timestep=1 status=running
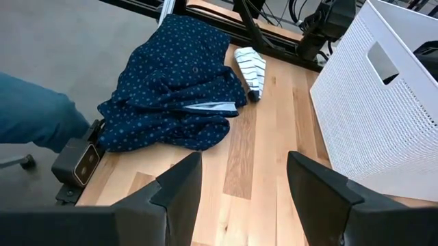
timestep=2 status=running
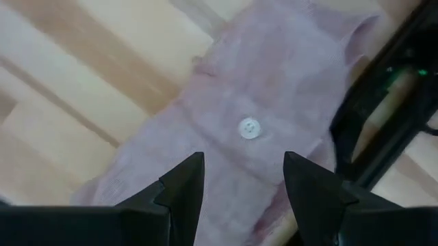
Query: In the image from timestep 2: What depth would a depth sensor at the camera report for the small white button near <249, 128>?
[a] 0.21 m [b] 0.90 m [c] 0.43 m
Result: a
